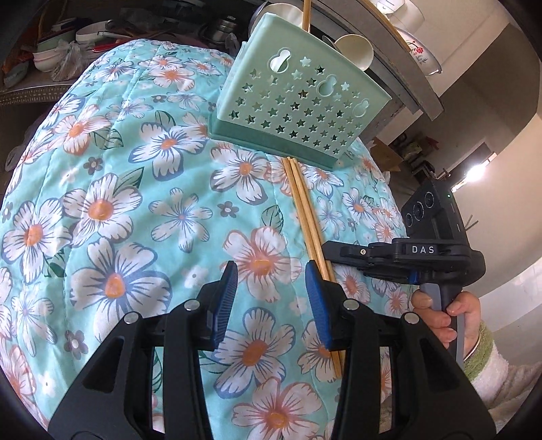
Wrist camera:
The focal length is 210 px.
What's the 3D distance pixel (391, 180) to the mint star-cut utensil holder at pixel (298, 112)? approx 269 cm
Depth reading at the mint star-cut utensil holder at pixel (298, 112)? The camera is 21 cm from the mint star-cut utensil holder at pixel (298, 112).
nearer the camera? pixel (391, 180) or the floral quilt at pixel (112, 190) The closer one is the floral quilt at pixel (112, 190).
